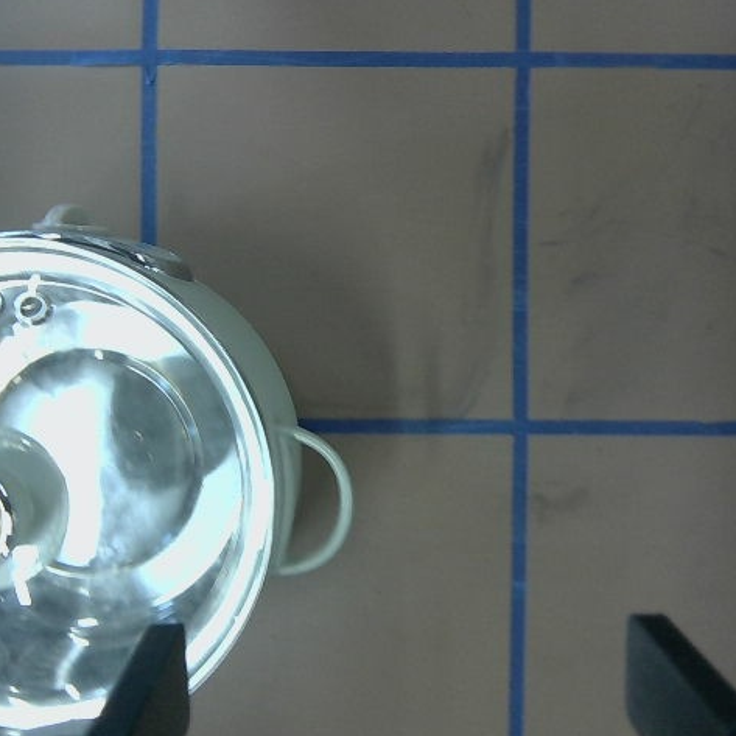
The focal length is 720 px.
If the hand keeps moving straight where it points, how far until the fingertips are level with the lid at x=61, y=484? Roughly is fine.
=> About 18 cm.
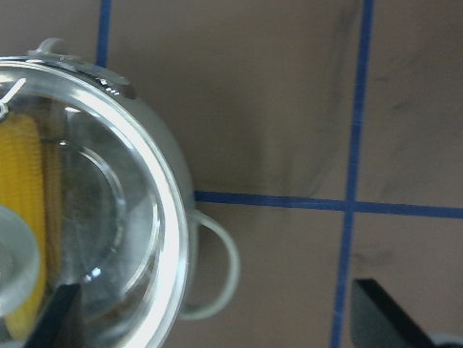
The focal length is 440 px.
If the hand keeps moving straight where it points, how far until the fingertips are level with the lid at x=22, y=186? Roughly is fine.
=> About 15 cm.
